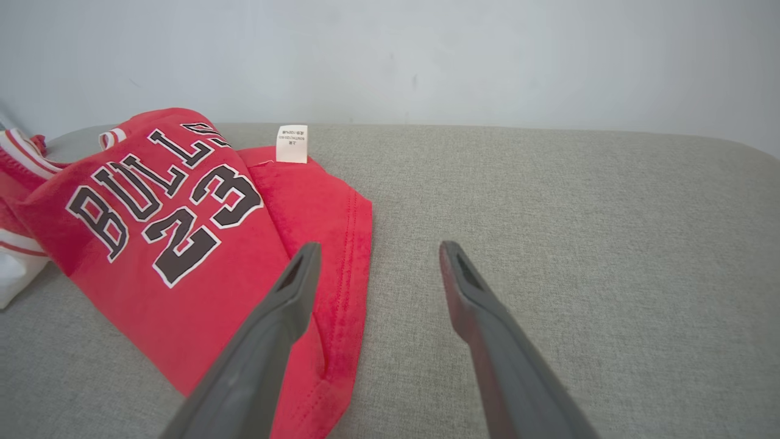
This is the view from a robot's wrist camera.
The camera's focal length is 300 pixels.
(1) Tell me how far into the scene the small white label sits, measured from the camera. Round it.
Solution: Approximately 24 centimeters.
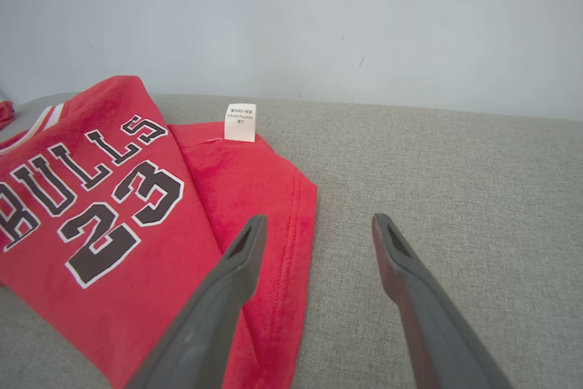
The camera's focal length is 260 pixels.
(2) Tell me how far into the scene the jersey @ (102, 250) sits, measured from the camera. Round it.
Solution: Approximately 17 centimeters.
